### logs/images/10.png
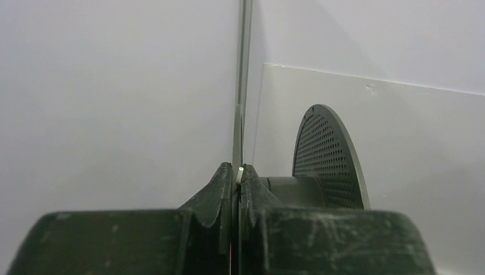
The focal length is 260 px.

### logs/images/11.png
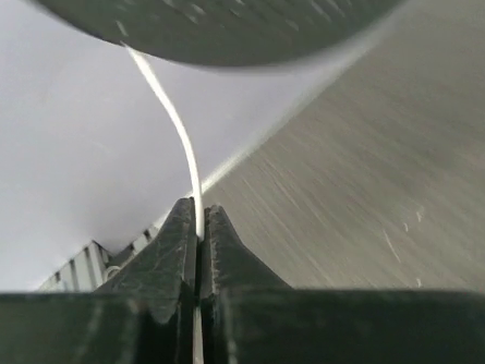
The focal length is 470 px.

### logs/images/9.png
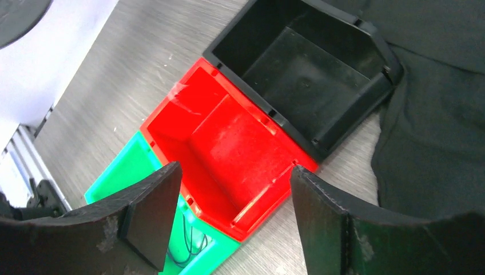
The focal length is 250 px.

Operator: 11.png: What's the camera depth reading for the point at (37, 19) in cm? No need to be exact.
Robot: Approximately 53 cm.
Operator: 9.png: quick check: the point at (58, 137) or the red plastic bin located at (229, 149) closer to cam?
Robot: The red plastic bin located at (229, 149).
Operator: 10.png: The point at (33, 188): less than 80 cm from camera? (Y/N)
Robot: Y.
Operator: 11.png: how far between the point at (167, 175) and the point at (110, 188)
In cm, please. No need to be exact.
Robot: Approximately 9 cm.
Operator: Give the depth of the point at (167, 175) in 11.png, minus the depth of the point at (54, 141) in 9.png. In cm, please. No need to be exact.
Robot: 17 cm.
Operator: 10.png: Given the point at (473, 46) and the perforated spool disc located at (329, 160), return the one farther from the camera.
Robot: The point at (473, 46).
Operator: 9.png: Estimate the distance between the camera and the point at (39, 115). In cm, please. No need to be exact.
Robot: Approximately 63 cm.
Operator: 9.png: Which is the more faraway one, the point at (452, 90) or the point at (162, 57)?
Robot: The point at (162, 57).
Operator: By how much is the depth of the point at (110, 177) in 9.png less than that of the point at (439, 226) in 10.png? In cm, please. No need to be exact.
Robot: 46 cm.
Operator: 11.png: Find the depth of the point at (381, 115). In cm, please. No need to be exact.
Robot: Approximately 54 cm.
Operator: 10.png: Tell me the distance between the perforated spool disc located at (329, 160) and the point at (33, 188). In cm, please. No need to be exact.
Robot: Approximately 37 cm.
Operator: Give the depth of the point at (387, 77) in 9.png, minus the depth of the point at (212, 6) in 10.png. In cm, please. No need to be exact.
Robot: -33 cm.
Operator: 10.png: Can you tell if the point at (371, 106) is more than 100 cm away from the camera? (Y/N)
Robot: N.
